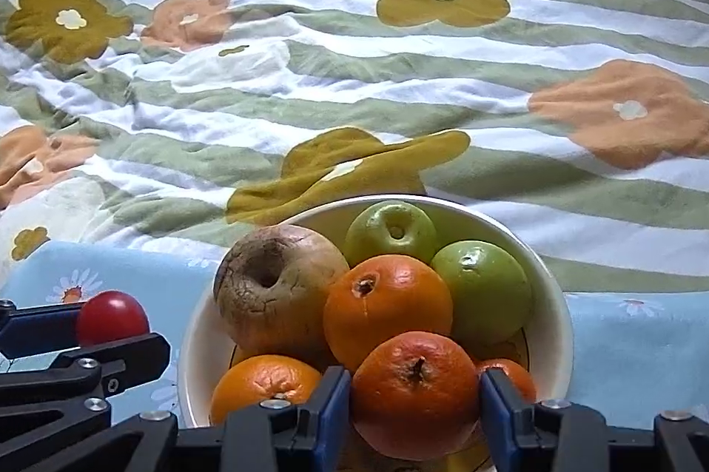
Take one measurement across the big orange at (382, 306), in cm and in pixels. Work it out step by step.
Actual size ≈ 5.6 cm
Endpoints: (323, 328), (445, 284)
Apparent size = sqrt((445 - 323)^2 + (328 - 284)^2) = 130 px
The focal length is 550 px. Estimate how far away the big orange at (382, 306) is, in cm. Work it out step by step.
Distance = focal length * actual size / apparent size = 550 * 5.6 / 130 = 23.7 cm
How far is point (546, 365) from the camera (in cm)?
25.6
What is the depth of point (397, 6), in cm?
98.4
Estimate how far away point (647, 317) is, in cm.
29.5
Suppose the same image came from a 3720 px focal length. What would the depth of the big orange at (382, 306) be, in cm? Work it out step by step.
Distance = focal length * actual size / apparent size = 3720 * 5.6 / 130 = 160.2 cm
